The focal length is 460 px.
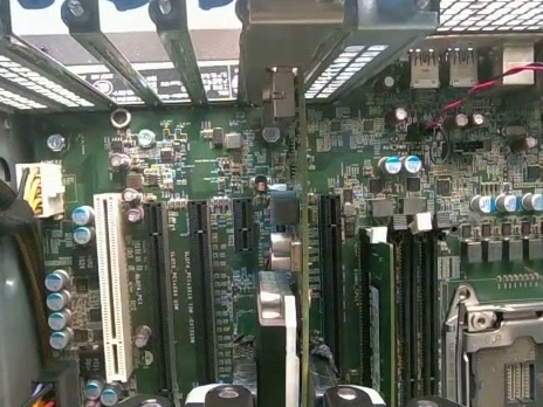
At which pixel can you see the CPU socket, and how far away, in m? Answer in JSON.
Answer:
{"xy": [521, 364], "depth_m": 0.232}

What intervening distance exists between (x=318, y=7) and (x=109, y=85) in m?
0.090

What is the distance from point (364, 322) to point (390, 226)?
0.049 m

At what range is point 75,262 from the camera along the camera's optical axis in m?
0.212

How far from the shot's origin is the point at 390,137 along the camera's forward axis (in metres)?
0.224

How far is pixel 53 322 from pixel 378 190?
0.541 feet

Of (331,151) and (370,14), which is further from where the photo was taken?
(331,151)

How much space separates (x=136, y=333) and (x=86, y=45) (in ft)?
0.465

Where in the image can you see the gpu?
(280, 339)

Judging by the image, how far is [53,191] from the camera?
198 mm

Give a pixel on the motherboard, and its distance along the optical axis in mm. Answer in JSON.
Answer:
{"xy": [188, 164], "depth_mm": 217}

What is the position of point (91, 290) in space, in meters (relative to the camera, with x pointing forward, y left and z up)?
(0.214, 0.085, -0.041)

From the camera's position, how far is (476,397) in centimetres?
23.0

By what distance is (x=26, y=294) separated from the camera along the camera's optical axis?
0.208 m

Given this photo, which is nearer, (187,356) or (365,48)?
(365,48)

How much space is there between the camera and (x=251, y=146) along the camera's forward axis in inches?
8.62

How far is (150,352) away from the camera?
0.715ft

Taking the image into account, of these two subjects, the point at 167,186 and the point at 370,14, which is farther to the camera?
the point at 167,186

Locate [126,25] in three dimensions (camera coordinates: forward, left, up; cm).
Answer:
(10.9, 3.4, 4.2)

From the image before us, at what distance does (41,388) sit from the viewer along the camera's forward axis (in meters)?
0.191
